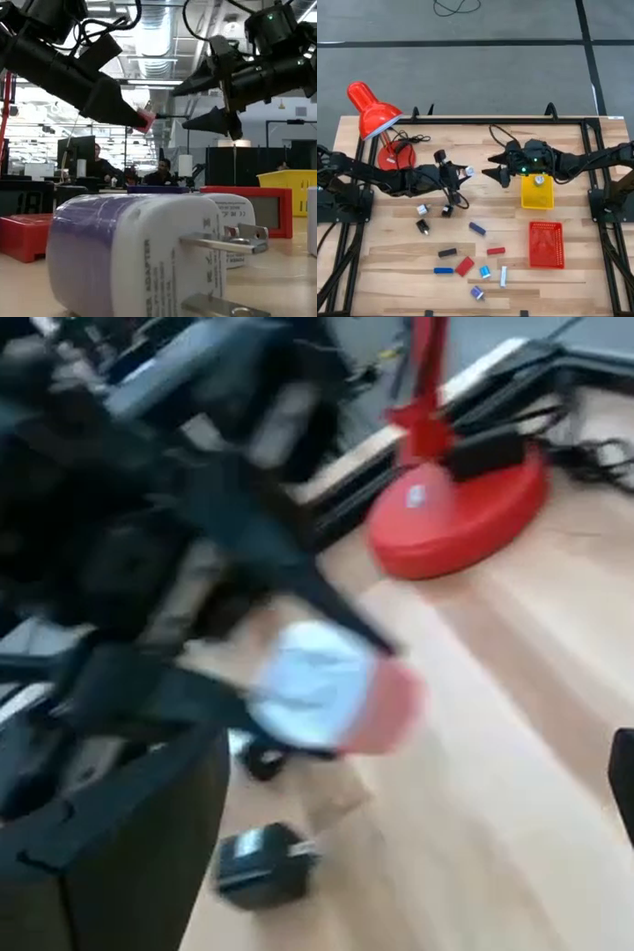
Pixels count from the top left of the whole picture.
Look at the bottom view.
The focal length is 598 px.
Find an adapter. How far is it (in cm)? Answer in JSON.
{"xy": [260, 866], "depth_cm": 29.0}
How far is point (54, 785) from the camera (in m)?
0.19
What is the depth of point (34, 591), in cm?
18.5
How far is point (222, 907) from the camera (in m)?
0.33
